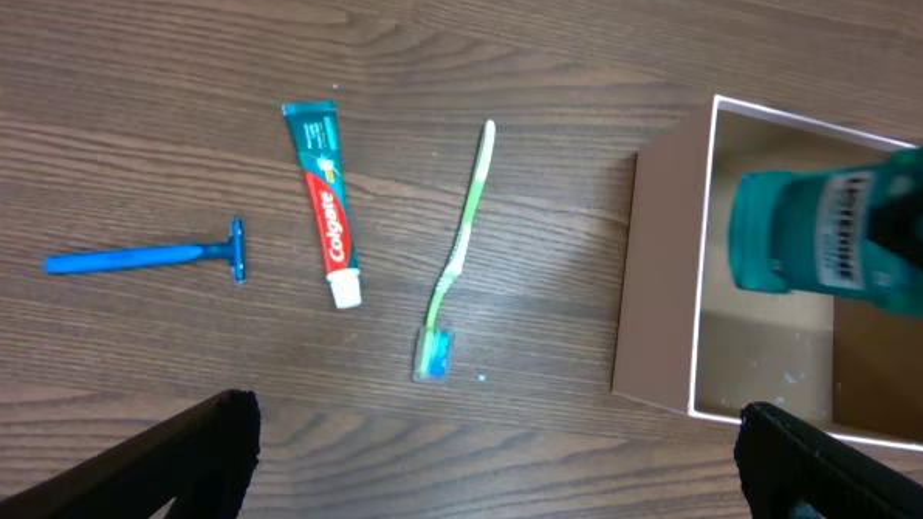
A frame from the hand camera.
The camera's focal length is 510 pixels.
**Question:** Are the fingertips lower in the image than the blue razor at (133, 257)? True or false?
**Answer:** True

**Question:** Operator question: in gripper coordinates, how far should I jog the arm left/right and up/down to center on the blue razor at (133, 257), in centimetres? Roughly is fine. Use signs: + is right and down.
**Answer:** -22, 7

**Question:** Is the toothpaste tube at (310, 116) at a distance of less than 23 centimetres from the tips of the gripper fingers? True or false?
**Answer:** False

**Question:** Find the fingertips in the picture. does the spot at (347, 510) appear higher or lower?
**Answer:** Lower

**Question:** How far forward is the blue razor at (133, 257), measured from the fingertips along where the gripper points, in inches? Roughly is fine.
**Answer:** 8

